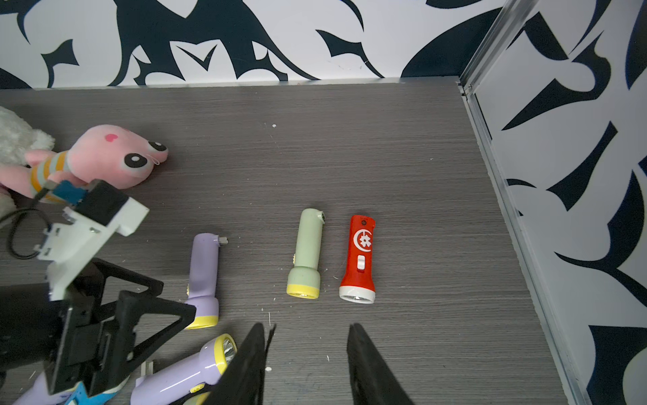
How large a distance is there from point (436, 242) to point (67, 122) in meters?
0.772

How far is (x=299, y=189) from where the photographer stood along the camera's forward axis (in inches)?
15.79

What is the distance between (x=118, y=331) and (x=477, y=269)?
0.435 metres

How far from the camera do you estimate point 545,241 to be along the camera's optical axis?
1.194 ft

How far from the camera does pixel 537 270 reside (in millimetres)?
341

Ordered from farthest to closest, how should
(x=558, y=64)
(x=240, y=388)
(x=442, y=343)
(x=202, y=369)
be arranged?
(x=558, y=64)
(x=442, y=343)
(x=202, y=369)
(x=240, y=388)

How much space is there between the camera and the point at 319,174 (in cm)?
41.1

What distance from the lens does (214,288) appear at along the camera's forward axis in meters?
0.319

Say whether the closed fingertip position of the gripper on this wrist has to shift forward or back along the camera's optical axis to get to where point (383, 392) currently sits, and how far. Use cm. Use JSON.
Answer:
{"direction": "back", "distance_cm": 3.3}

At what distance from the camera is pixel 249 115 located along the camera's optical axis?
47.3 cm

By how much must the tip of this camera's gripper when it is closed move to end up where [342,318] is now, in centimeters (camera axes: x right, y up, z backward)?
(4.3, -10.0, -22.5)

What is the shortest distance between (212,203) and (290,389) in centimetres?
28.7

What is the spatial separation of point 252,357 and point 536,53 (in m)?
0.595

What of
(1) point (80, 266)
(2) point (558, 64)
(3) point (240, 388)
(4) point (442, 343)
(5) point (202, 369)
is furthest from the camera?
(2) point (558, 64)

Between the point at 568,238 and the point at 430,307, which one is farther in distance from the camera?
the point at 568,238

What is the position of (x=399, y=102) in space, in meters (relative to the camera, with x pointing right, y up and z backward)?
(0.186, 0.200, -0.477)

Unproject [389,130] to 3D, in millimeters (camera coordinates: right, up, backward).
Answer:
(154, 136, -448)

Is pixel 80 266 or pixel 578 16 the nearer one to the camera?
pixel 80 266

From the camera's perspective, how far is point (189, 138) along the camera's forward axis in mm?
455

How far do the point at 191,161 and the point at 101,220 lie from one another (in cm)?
25.7

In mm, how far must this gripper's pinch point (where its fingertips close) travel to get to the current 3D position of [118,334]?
179

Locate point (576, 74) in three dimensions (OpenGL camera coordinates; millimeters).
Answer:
(396, 181, -338)

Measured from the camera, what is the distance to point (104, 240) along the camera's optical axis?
0.645ft

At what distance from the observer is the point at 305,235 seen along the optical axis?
13.09 inches

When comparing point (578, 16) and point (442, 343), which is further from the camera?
point (578, 16)

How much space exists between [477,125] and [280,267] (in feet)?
1.511

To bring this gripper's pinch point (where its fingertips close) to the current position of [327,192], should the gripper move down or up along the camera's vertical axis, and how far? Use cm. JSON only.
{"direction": "up", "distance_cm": 6.9}
